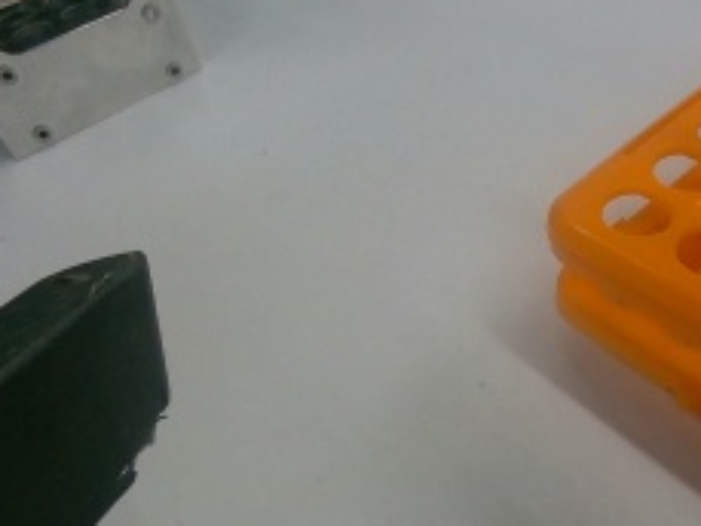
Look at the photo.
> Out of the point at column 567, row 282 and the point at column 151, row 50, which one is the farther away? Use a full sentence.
Comparing the point at column 151, row 50 and the point at column 567, row 282, the more distant object is the point at column 151, row 50.
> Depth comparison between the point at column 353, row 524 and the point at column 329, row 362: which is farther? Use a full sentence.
Ranking the point at column 353, row 524 and the point at column 329, row 362 by depth, the farther comes out as the point at column 329, row 362.
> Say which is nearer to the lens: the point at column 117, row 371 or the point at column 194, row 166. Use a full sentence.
Out of the point at column 117, row 371 and the point at column 194, row 166, closest to the camera is the point at column 117, row 371.
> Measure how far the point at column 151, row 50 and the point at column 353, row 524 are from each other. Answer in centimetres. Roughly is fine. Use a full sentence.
The direct distance between the point at column 151, row 50 and the point at column 353, row 524 works out to 26 cm.
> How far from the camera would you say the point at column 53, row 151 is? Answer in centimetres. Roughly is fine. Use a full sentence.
From the lens, the point at column 53, row 151 is about 34 cm away.
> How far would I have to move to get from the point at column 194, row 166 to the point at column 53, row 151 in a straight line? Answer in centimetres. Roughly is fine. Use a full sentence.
distance from the point at column 194, row 166 to the point at column 53, row 151 is roughly 8 cm
